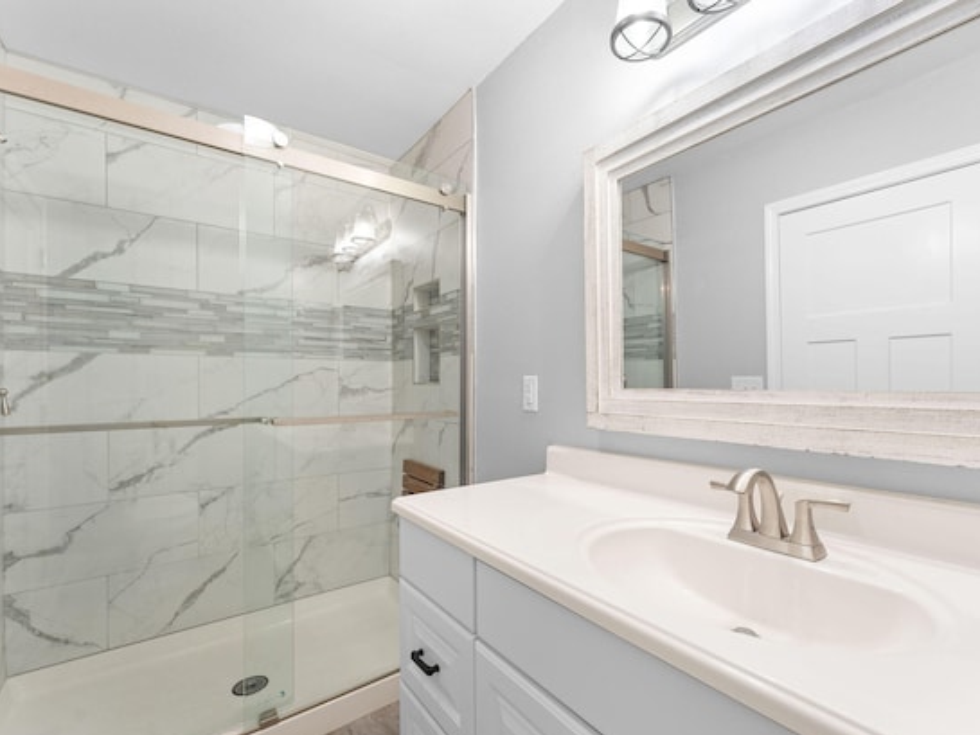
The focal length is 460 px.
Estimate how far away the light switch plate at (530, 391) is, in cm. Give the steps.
Opposite edges: (530, 375), (530, 412)
True size ≈ 12.0 cm
Apparent size = 412 − 375 = 37 px
Distance from the camera = focal length × true size ÷ apparent size = 460 × 12.0 ÷ 37 = 149.2 cm
